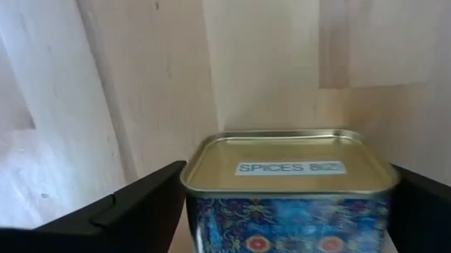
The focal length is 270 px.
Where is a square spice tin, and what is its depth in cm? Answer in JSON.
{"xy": [289, 189], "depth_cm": 8.2}
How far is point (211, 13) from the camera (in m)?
0.10
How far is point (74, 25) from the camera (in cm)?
10.6
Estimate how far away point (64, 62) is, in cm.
11.1
